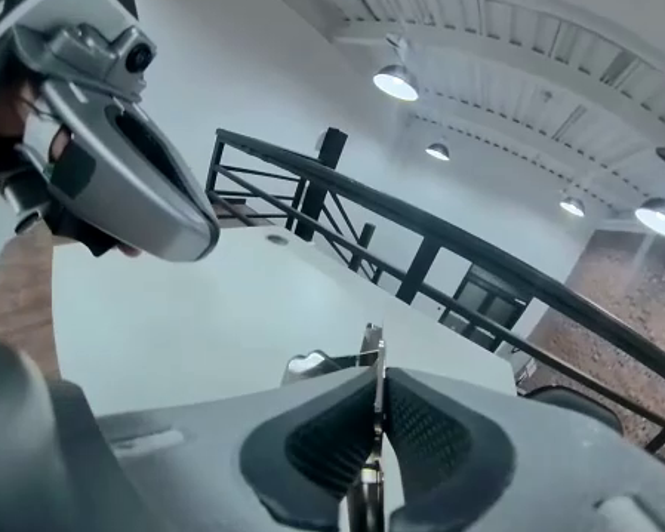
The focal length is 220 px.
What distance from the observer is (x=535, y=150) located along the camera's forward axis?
254.2cm

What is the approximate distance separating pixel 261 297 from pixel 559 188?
20.562 feet

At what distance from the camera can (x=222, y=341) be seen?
305 millimetres

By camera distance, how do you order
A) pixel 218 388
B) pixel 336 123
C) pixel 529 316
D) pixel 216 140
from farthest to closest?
pixel 529 316 > pixel 336 123 > pixel 216 140 > pixel 218 388

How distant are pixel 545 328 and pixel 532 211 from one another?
293.9 cm

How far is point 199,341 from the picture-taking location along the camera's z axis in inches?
11.37

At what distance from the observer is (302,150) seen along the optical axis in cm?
359.7

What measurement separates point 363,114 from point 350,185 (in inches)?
165.81

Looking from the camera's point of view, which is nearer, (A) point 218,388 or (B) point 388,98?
(A) point 218,388

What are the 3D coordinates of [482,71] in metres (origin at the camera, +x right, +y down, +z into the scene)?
(1.857, -2.659, 1.961)

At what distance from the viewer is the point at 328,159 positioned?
2.135 meters

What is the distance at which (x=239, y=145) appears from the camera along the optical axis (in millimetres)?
1179

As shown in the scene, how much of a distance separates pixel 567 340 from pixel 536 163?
4.025m

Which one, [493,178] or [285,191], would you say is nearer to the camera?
[285,191]

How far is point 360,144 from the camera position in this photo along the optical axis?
4451mm

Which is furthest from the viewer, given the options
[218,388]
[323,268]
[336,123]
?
[336,123]

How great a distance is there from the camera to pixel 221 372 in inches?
10.27

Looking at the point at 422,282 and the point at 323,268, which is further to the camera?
the point at 422,282

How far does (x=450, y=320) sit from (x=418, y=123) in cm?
543.0

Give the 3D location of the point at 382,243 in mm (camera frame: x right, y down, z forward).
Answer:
(1243, -555, 5461)

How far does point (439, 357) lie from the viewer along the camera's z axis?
0.399m

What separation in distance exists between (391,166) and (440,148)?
200.2cm

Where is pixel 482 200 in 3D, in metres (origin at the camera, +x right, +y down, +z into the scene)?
(3.560, -1.602, 4.485)
